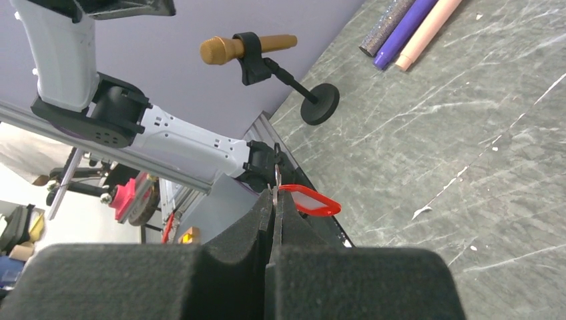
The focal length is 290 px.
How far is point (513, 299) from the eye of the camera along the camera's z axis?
0.33 metres

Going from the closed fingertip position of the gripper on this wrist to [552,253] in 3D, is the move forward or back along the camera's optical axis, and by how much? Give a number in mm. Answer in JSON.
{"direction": "forward", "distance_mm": 175}

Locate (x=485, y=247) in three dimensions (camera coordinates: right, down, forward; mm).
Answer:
(254, 114, 369)

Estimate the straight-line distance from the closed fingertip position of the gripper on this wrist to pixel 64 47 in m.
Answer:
0.33

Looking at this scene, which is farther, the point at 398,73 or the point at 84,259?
the point at 398,73

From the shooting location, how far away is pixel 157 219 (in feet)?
5.82

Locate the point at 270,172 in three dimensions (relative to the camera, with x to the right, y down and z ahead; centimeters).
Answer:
(-3.5, 2.7, 57.5)

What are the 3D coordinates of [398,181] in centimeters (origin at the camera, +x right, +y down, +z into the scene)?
(18.7, 3.9, 48.8)

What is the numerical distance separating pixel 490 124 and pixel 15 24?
0.87 m

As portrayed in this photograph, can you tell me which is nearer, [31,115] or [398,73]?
[398,73]

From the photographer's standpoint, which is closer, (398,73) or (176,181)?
(398,73)

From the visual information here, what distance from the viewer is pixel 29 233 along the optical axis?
2.38 m

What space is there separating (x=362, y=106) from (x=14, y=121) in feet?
2.47

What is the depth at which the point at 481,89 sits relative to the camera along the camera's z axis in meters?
0.45

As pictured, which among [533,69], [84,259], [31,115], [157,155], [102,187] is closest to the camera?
[84,259]

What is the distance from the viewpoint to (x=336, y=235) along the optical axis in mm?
531

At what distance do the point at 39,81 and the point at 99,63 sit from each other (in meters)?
0.34

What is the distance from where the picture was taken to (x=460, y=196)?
1.352ft

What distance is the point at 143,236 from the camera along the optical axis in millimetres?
3120

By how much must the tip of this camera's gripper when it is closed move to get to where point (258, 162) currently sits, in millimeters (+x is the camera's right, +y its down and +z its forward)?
(-52, -12, 417)

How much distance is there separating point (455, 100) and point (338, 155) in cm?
23.3

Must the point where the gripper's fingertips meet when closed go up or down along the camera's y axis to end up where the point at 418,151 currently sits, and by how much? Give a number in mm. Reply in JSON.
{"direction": "up", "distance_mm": 30}

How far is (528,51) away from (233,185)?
70.0cm

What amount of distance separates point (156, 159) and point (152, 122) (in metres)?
0.39

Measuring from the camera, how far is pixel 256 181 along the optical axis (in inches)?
22.65

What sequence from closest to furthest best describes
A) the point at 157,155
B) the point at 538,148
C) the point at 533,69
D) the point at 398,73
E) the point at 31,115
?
1. the point at 538,148
2. the point at 533,69
3. the point at 398,73
4. the point at 31,115
5. the point at 157,155

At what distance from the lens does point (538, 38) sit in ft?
1.39
